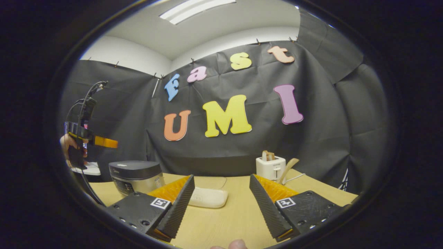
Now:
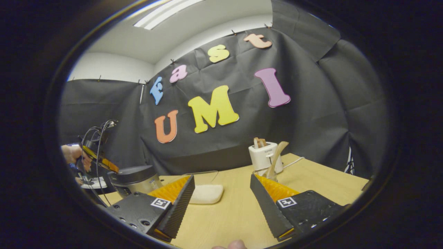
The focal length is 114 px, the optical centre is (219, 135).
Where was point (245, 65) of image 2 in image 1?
[265, 77]
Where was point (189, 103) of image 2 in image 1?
[203, 106]
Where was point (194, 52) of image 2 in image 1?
[216, 56]
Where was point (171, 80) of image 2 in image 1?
[188, 79]
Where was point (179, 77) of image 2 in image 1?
[197, 78]
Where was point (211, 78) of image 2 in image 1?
[229, 85]
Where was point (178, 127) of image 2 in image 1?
[188, 128]
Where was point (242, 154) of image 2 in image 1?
[248, 164]
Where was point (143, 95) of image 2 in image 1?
[157, 89]
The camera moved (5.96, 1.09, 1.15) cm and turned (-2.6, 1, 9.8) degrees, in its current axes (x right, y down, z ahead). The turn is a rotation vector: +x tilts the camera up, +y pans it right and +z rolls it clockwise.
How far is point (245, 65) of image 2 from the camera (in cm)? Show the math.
Match in image 1: (265, 77)
Lens distortion: too large to triangulate
Estimated depth ≈ 70.8 cm
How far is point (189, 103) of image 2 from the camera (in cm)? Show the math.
Match in image 1: (203, 106)
Lens distortion: too large to triangulate
Estimated depth ≈ 89.2 cm
